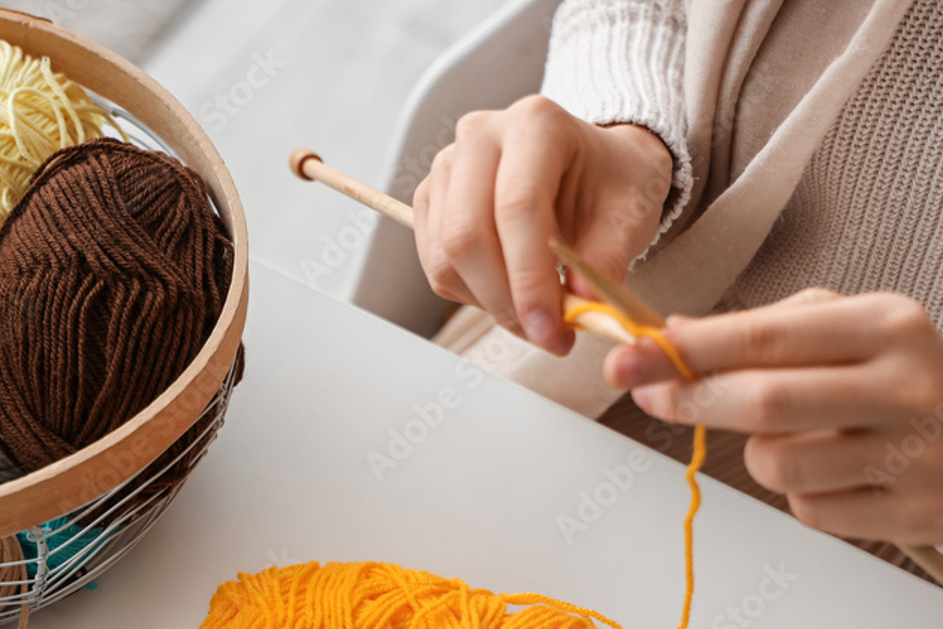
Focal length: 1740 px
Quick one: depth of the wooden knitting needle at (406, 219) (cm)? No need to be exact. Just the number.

69

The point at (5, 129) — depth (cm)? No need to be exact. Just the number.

72

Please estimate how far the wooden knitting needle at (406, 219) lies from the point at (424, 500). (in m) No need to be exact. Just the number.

0.11

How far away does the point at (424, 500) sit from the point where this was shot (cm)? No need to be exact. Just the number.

71

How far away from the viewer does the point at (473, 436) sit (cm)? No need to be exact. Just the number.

73

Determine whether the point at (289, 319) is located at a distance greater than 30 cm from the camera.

Yes.

